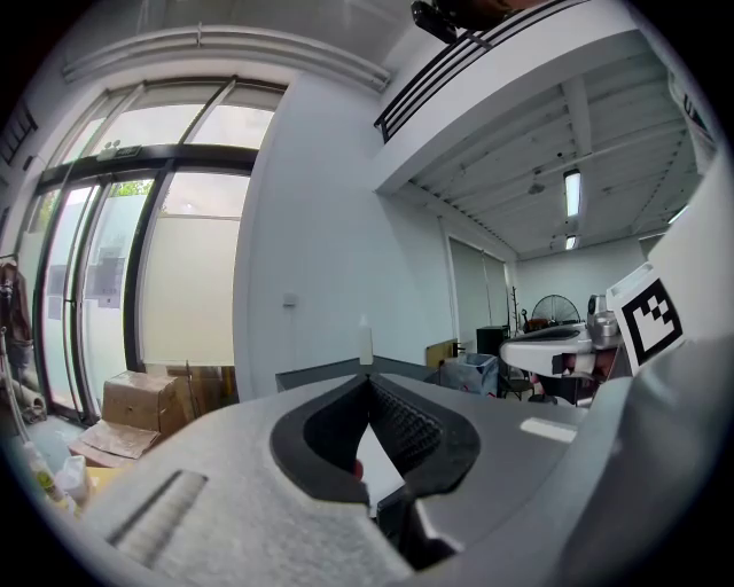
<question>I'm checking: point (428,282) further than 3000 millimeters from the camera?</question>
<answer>no</answer>
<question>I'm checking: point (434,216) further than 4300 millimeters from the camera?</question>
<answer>no</answer>
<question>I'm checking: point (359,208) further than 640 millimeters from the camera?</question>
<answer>yes</answer>
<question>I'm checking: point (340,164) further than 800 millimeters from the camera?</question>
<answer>yes</answer>
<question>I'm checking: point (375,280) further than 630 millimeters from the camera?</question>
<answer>yes</answer>
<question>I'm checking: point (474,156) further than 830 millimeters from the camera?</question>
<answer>yes</answer>
